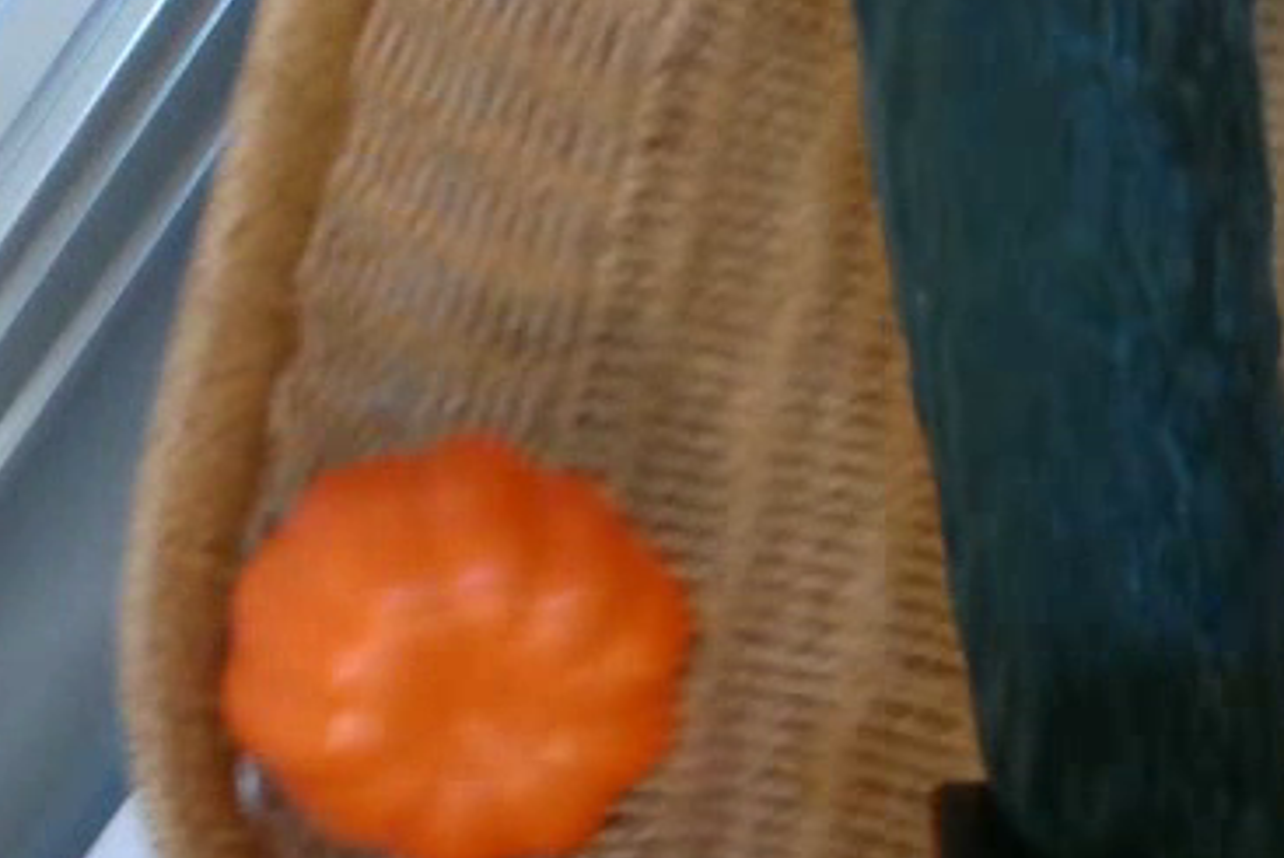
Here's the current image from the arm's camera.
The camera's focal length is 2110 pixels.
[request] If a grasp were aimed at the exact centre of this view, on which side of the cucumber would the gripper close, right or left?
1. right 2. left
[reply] 2
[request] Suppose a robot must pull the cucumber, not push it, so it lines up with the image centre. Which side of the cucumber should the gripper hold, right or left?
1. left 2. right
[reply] 1
